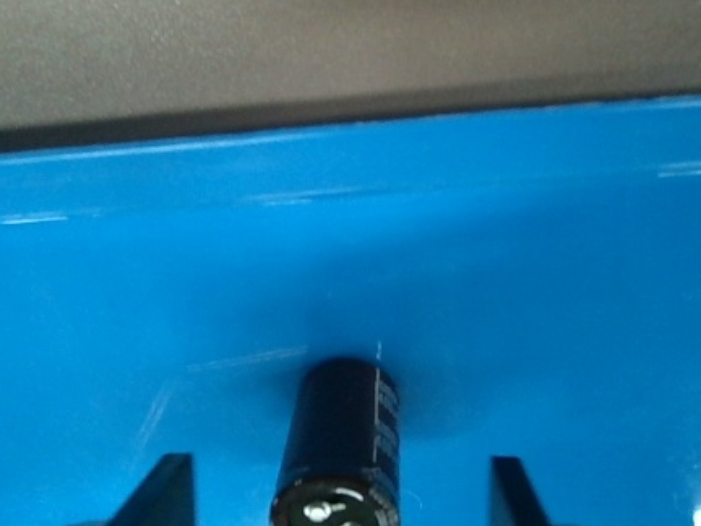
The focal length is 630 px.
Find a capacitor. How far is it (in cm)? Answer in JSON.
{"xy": [339, 453], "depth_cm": 14.5}
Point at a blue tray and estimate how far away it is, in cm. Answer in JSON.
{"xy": [505, 241], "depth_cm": 16.1}
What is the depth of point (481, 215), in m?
0.158
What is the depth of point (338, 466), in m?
0.141
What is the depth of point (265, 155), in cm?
12.1
